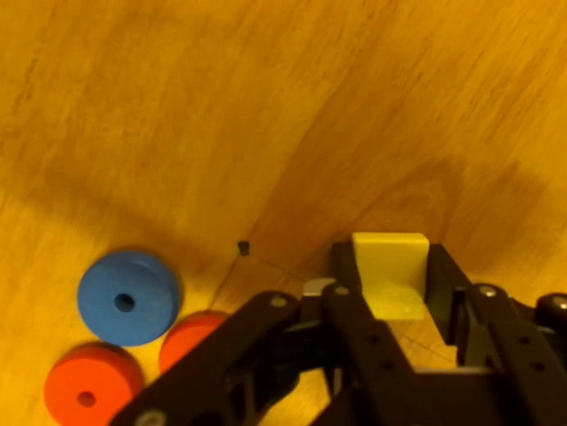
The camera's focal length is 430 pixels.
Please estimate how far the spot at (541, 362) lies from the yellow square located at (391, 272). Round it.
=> 8 centimetres
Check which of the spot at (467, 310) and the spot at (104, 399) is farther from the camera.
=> the spot at (104, 399)
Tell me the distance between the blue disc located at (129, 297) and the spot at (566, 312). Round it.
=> 15 centimetres
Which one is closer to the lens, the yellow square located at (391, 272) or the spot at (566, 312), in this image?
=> the spot at (566, 312)
